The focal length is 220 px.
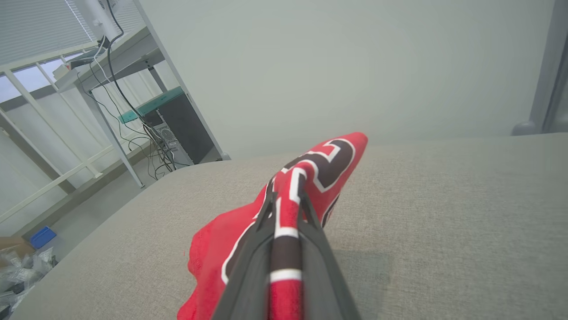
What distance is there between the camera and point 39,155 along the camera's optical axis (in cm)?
160.8

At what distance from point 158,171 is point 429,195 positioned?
5.837ft

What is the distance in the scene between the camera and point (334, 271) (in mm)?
62

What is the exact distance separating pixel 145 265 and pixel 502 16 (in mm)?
750

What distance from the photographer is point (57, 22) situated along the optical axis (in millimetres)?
1685

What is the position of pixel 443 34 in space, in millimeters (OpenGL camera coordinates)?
(331, 298, -439)

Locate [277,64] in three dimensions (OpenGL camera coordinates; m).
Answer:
(-0.019, 0.320, -0.613)

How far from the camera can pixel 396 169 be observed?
0.29 metres

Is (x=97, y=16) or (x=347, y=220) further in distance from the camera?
(x=97, y=16)

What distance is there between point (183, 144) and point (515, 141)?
151.2 centimetres

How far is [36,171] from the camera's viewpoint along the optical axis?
159.5 centimetres

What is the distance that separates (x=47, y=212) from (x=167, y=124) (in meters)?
1.25

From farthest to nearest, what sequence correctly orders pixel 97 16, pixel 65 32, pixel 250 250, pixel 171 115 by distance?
pixel 65 32 > pixel 171 115 > pixel 97 16 > pixel 250 250

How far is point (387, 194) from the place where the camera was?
257 millimetres

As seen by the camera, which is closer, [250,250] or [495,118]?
[250,250]

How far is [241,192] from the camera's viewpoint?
37.4cm

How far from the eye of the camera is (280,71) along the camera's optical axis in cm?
62.2

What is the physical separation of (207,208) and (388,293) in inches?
11.52

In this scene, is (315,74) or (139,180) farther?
(139,180)

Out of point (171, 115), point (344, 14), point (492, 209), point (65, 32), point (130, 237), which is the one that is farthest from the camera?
point (65, 32)

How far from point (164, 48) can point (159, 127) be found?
0.68 m

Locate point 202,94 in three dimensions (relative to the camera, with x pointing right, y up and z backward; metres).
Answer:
(-0.295, 0.304, -0.786)

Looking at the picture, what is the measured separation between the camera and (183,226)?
0.35 meters
